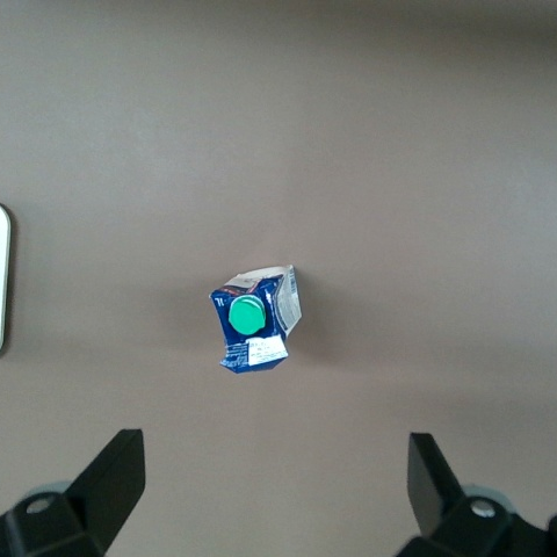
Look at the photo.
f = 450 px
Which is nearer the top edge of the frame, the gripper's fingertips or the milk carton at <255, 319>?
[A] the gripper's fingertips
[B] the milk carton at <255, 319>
[B] the milk carton at <255, 319>
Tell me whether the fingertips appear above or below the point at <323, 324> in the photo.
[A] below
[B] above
[A] below
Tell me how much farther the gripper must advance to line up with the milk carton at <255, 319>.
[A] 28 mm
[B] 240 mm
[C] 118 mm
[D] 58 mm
[B] 240 mm
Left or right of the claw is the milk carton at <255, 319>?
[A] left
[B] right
[A] left
